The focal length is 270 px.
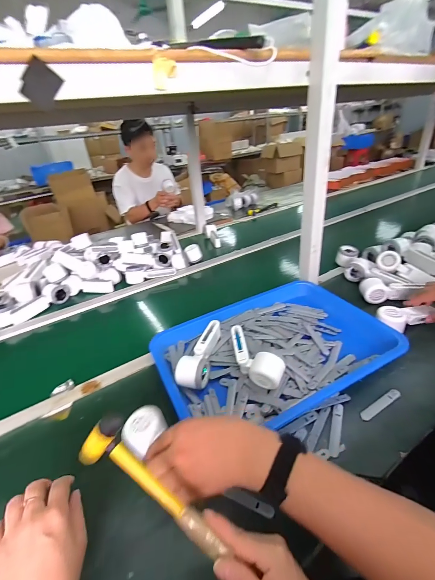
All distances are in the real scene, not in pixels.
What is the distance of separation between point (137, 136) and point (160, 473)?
170.6cm

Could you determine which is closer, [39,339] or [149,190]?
[39,339]

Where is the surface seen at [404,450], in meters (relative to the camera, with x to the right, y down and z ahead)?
(0.285, 0.244, 0.416)

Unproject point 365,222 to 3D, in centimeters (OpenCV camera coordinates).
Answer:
(89.6, -40.6, 164.9)

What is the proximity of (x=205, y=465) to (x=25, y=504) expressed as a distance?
7.48 inches

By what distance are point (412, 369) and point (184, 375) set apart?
0.45 meters

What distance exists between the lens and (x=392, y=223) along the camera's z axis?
2474 millimetres

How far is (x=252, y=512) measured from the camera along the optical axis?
36.5cm

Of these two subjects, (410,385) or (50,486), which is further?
(410,385)

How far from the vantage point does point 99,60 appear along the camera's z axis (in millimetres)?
396

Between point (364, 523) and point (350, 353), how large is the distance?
13.64 inches

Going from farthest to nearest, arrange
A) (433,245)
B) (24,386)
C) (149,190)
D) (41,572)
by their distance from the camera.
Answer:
(149,190) > (24,386) > (433,245) > (41,572)

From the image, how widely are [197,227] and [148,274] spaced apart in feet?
1.62

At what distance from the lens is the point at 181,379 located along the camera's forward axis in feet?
1.71

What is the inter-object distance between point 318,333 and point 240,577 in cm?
46.0

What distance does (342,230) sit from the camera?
1705mm

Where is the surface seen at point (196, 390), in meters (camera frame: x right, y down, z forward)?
(-0.041, 0.196, 0.531)

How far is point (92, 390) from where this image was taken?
557mm

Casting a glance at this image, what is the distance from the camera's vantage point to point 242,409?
0.48 meters

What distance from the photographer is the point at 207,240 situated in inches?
50.67

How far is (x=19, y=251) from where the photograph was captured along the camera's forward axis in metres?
1.24

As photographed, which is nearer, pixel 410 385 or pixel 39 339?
pixel 410 385

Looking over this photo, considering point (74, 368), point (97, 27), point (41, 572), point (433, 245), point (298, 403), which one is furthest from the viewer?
point (74, 368)
